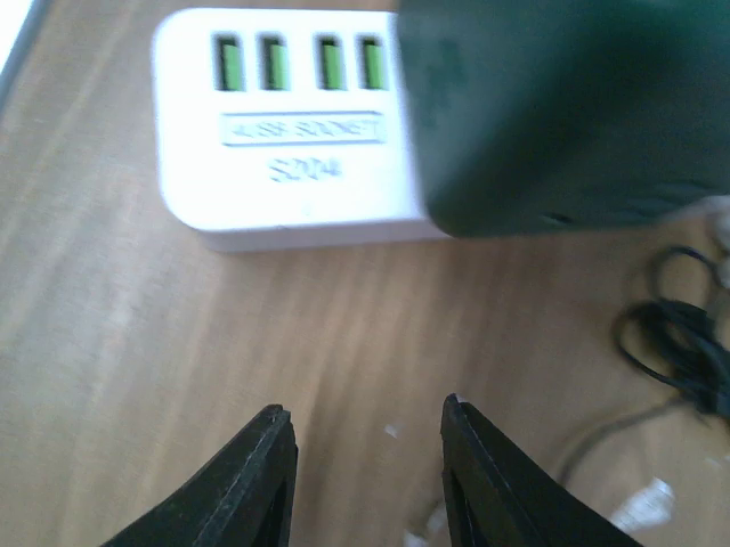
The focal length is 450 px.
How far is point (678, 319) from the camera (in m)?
0.14
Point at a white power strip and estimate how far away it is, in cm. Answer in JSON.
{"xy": [277, 160], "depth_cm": 9.5}
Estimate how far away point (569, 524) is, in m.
0.05
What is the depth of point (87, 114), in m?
0.12
